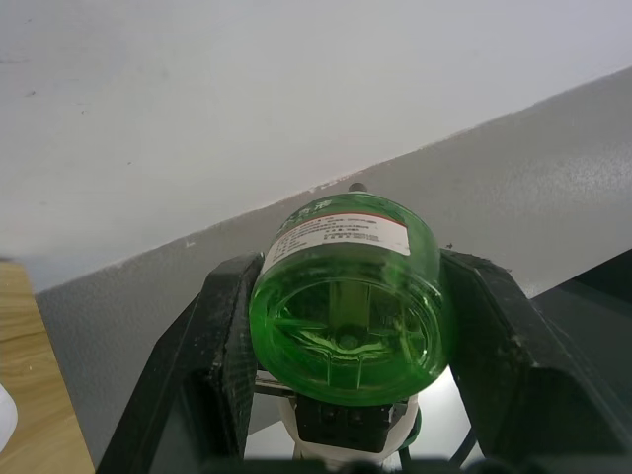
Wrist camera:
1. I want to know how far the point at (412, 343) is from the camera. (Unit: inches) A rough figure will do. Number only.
3
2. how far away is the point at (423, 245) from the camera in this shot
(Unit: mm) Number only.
82
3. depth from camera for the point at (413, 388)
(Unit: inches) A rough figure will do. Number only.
3
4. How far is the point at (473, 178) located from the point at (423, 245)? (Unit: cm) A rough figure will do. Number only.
64
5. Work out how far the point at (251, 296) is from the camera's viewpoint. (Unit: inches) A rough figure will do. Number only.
3
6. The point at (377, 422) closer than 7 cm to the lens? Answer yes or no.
no
